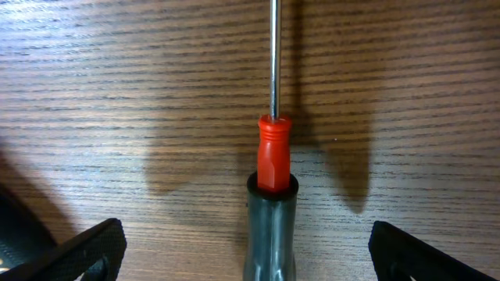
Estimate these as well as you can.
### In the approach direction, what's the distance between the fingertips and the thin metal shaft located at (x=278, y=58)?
It's 0.7 cm.

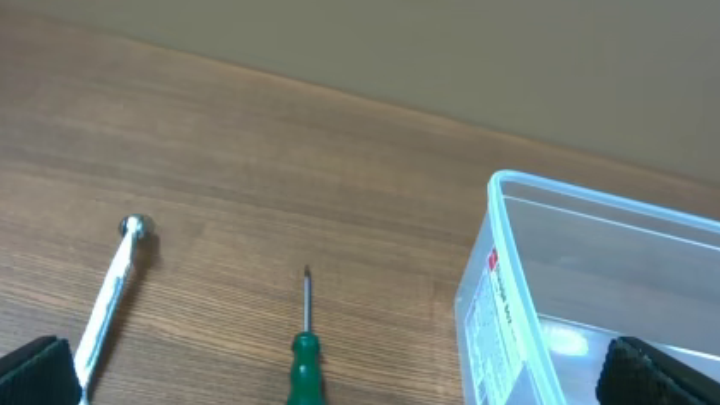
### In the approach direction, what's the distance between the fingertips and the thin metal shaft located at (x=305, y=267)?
It's 22.7 cm.

